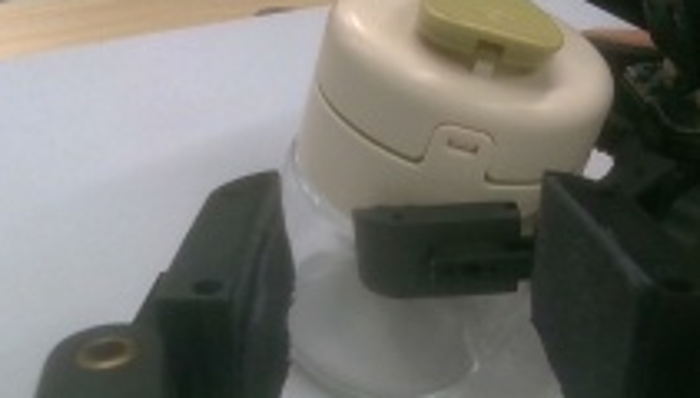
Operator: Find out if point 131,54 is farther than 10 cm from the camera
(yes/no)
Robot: Yes
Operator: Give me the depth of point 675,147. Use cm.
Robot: ~18.5 cm
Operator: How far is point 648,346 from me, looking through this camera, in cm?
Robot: ~7.4 cm
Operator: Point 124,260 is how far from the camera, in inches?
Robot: ~9.9 in
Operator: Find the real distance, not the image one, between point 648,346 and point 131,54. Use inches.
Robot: ~13.2 in
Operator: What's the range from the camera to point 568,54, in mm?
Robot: ~181 mm
